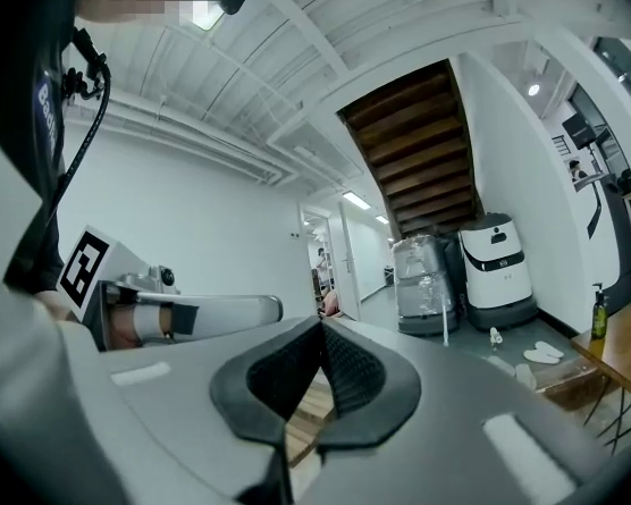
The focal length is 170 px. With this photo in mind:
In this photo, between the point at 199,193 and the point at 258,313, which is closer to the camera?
the point at 258,313

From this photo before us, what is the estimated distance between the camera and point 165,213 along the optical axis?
3.975 feet

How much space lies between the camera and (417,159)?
1.616 m

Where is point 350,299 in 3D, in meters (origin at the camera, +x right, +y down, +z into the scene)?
(0.560, 0.768, 2.753)

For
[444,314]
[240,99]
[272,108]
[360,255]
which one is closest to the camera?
[444,314]

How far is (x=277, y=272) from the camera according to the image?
7.056ft

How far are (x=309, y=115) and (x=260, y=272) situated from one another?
175.2 centimetres

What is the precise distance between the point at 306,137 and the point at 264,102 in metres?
0.704

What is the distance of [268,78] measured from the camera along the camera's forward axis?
3.379 ft

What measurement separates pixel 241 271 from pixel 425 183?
2411 millimetres

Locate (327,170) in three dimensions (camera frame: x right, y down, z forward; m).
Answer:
(0.177, -1.229, 2.387)

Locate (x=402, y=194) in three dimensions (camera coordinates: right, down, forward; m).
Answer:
(1.226, -0.795, 2.149)

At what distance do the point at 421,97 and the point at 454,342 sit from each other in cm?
233.6

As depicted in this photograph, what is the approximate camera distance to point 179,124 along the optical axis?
103.3cm

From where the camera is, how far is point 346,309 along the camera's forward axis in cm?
298.5

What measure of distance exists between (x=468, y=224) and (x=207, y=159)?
284.3 centimetres

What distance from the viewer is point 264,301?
0.399 ft

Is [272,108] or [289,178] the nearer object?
[272,108]

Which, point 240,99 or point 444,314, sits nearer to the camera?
point 444,314

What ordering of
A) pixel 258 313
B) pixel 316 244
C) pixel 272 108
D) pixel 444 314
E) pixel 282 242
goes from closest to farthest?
pixel 258 313 < pixel 444 314 < pixel 272 108 < pixel 282 242 < pixel 316 244

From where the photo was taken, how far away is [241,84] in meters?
1.029

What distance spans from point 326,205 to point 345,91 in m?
2.443

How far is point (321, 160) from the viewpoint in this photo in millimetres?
1986
